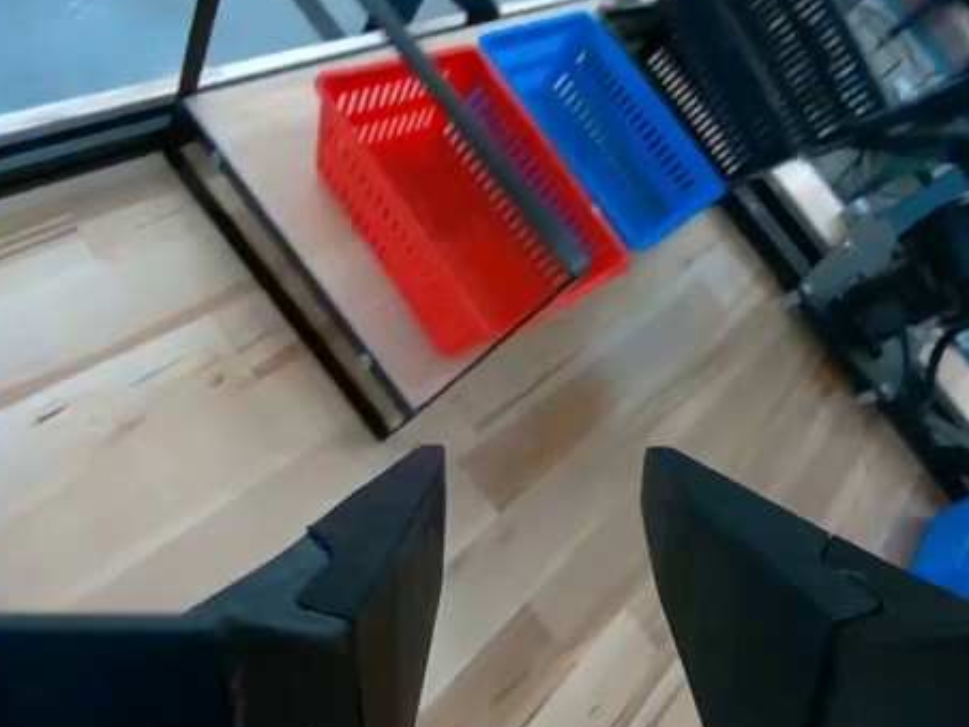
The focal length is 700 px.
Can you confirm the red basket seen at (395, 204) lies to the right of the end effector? No.
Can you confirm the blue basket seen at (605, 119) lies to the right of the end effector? Yes.
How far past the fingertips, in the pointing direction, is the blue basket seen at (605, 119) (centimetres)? 41.3
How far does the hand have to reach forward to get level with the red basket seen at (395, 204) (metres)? 0.230
